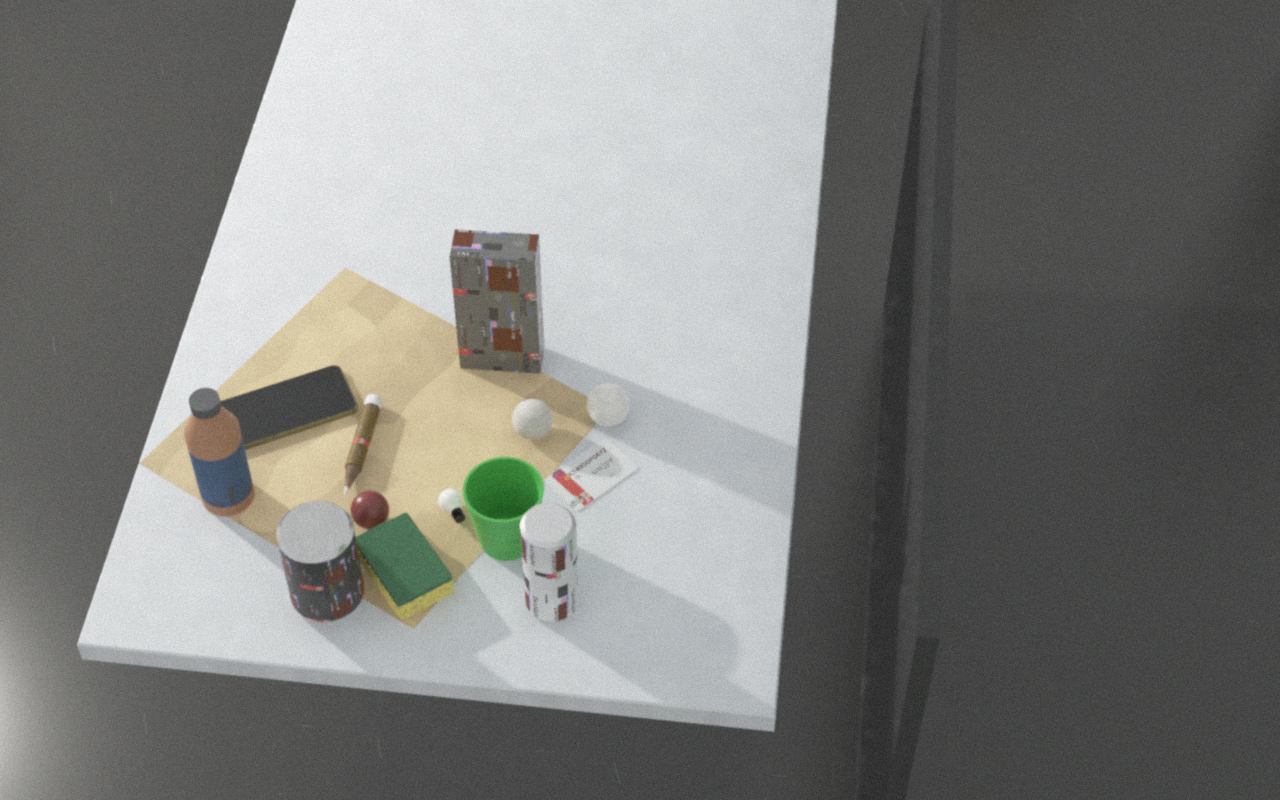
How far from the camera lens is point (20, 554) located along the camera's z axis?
2871 mm

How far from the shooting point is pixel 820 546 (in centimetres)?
288.6

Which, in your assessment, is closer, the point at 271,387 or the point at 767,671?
the point at 767,671

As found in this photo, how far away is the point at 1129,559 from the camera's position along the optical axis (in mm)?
2874

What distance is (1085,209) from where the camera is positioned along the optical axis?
3.304 m

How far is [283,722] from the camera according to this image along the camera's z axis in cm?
270.4

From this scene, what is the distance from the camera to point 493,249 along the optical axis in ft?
6.942

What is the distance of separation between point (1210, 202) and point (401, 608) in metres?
1.804

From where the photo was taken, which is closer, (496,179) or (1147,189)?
(496,179)

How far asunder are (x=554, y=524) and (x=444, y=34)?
2.886ft

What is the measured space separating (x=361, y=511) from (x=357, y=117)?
0.619 meters

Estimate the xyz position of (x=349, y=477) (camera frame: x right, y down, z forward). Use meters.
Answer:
(-0.300, 0.080, 2.137)

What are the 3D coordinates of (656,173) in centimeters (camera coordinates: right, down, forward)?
(2.0, -26.8, 244.2)

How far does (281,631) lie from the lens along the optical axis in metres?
2.035

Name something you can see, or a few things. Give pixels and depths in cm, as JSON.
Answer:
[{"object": "ball", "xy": [608, 404], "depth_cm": 216.7}, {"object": "bulb", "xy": [452, 504], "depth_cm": 210.9}]

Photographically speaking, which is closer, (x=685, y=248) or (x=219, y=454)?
(x=219, y=454)

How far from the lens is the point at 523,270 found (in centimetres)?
211.8

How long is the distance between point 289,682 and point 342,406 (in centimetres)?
66.8
